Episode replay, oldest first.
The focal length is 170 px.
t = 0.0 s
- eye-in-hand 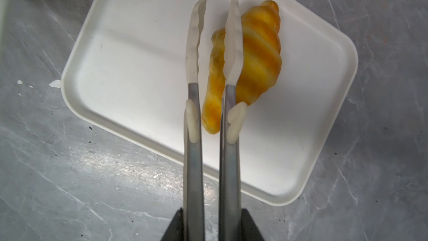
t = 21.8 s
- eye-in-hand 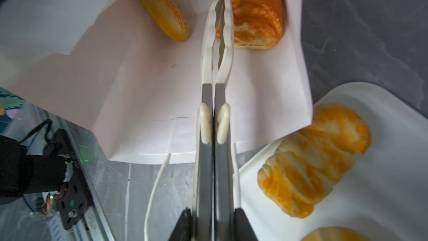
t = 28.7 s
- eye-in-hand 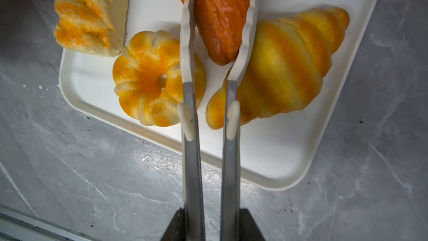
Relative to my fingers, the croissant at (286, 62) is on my right.
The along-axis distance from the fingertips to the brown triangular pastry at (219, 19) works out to 4.0 in.
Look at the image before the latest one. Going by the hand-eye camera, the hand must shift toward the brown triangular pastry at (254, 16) up.
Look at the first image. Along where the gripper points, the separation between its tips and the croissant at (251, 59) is 4.1 in.
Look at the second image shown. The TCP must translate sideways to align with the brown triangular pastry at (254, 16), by 1.8 in to the right.
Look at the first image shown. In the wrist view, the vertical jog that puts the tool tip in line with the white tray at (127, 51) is 2.6 in up.
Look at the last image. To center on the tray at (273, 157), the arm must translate right.
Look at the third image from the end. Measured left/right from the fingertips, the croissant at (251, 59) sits 1.6 in to the right.
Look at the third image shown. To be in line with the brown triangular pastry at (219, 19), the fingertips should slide 0.4 in to the right.
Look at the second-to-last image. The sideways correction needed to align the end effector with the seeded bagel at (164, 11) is 2.4 in to the left.
